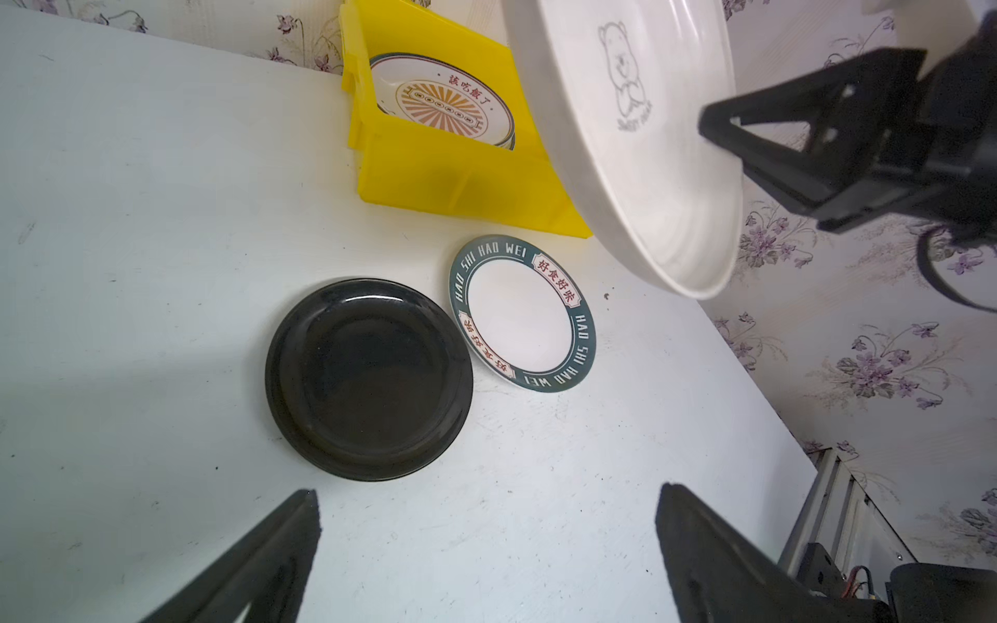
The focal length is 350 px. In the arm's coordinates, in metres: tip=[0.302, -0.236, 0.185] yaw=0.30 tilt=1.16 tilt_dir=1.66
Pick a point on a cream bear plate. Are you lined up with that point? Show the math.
Cream bear plate: at (624, 66)
Spot straight below the gripper: (367, 559)
Error right in the picture ≈ 0.059 m
Error up in the picture ≈ 0.203 m
Picture right, in the arm's axes = (cos(yaw), sin(yaw)) = (cos(0.30), sin(0.30)) = (0.955, 0.296)
Picture up, in the arm's axes = (-sin(yaw), cos(yaw)) = (-0.296, 0.955)
Move = error right * picture right + error up * picture up = 0.059 * (0.955, 0.296) + 0.203 * (-0.296, 0.955) = (-0.004, 0.211) m
Goal = tip + move = (0.302, -0.236) + (-0.004, 0.211) = (0.298, -0.025) m
Length of the move = sqrt((-0.004)^2 + 0.211^2) = 0.211 m
Lined up (within 0.02 m)? 0.211 >= 0.02, so no
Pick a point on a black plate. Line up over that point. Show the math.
Black plate: at (368, 357)
Spot straight below the gripper: (367, 559)
Error right in the picture ≈ -0.026 m
Error up in the picture ≈ 0.122 m
Picture right, in the arm's axes = (cos(yaw), sin(yaw)) = (cos(0.30), sin(0.30)) = (0.955, 0.296)
Picture up, in the arm's axes = (-sin(yaw), cos(yaw)) = (-0.296, 0.955)
Move = error right * picture right + error up * picture up = -0.026 * (0.955, 0.296) + 0.122 * (-0.296, 0.955) = (-0.061, 0.109) m
Goal = tip + move = (0.302, -0.236) + (-0.061, 0.109) = (0.241, -0.127) m
Length of the move = sqrt((-0.061)^2 + 0.109^2) = 0.125 m
Lined up already (within 0.02 m)? 0.125 >= 0.02, so no
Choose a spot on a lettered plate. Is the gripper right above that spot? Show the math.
Lettered plate: at (517, 301)
Spot straight below the gripper: (367, 559)
Error right in the picture ≈ 0.115 m
Error up in the picture ≈ 0.222 m
Picture right, in the arm's axes = (cos(yaw), sin(yaw)) = (cos(0.30), sin(0.30)) = (0.955, 0.296)
Picture up, in the arm's axes = (-sin(yaw), cos(yaw)) = (-0.296, 0.955)
Move = error right * picture right + error up * picture up = 0.115 * (0.955, 0.296) + 0.222 * (-0.296, 0.955) = (0.044, 0.246) m
Goal = tip + move = (0.302, -0.236) + (0.044, 0.246) = (0.346, 0.010) m
Length of the move = sqrt(0.044^2 + 0.246^2) = 0.250 m
Lined up (within 0.02 m)? 0.250 >= 0.02, so no
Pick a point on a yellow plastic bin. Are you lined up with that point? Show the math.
Yellow plastic bin: at (427, 170)
Spot straight below the gripper: (367, 559)
Error right in the picture ≈ -0.014 m, after correcting for the viewing angle (in raw pixels, the point is right of the landing spot)
Error up in the picture ≈ 0.290 m
Picture right, in the arm's axes = (cos(yaw), sin(yaw)) = (cos(0.30), sin(0.30)) = (0.955, 0.296)
Picture up, in the arm's axes = (-sin(yaw), cos(yaw)) = (-0.296, 0.955)
Move = error right * picture right + error up * picture up = -0.014 * (0.955, 0.296) + 0.290 * (-0.296, 0.955) = (-0.099, 0.273) m
Goal = tip + move = (0.302, -0.236) + (-0.099, 0.273) = (0.203, 0.037) m
Length of the move = sqrt((-0.099)^2 + 0.273^2) = 0.290 m
Lined up (within 0.02 m)? 0.290 >= 0.02, so no
